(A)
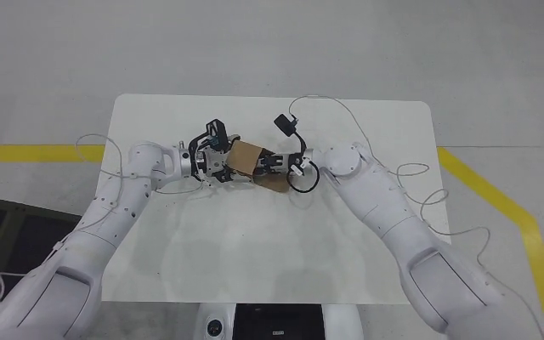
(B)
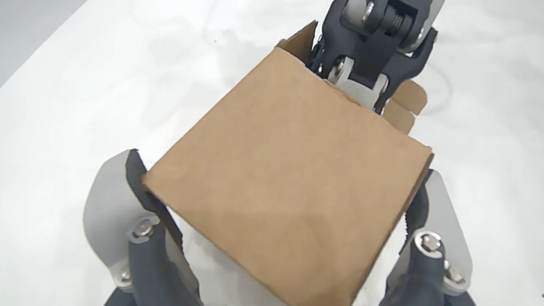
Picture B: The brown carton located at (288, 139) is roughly eight centimetres across.
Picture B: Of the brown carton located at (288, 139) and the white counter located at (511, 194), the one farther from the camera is the white counter.
